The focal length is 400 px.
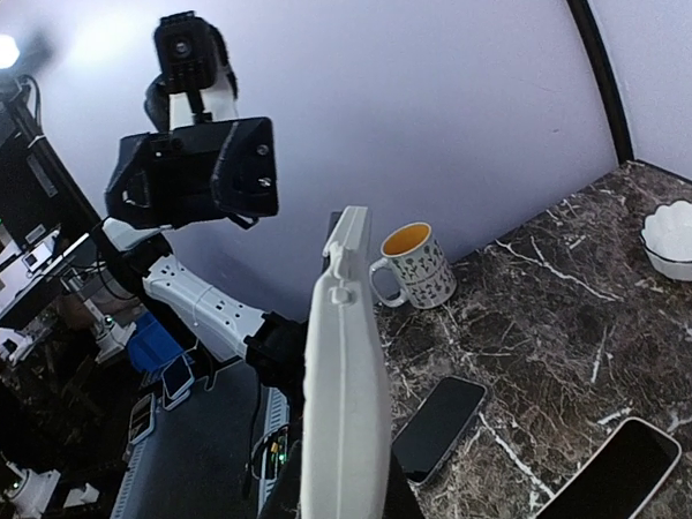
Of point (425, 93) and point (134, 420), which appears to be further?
point (134, 420)

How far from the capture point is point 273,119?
24.52 inches

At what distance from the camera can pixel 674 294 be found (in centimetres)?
38.2

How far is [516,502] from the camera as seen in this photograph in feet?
1.033

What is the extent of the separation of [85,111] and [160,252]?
311mm

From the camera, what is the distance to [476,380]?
47.1cm

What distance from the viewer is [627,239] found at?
50.2 cm

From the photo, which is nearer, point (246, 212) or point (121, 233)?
point (246, 212)

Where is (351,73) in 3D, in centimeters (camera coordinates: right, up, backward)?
(0.9, 30.6, -60.1)

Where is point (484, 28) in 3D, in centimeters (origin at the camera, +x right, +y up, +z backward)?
(24.5, 40.3, -58.3)

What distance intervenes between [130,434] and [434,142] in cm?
88.1

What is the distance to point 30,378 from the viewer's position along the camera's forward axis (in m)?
2.446

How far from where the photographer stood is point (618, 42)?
0.532m

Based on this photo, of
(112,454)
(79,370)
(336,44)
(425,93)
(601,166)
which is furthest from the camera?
(79,370)

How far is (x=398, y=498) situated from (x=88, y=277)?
0.970m

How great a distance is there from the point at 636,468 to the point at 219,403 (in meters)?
0.684

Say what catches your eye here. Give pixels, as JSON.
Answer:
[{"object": "white case", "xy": [344, 381]}]

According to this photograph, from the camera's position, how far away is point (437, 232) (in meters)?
0.734
